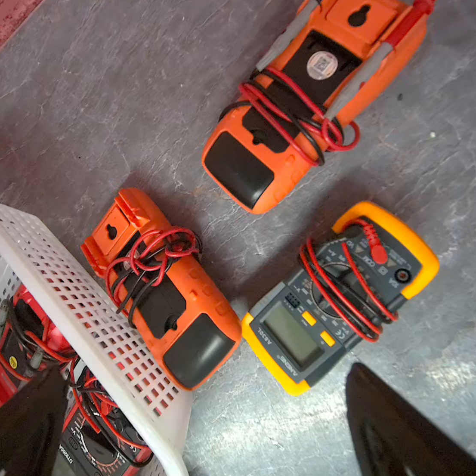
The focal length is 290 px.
A crop window is centered on the orange multimeter at <184, 318>. To re-center it on the yellow multimeter at <330, 307>, which way should it slide, left or right?

Right

Seen from the camera, does reaching the yellow multimeter at <330, 307> from its right put the hand between the orange multimeter at <184, 318> and the yellow multimeter at <330, 307>?

No

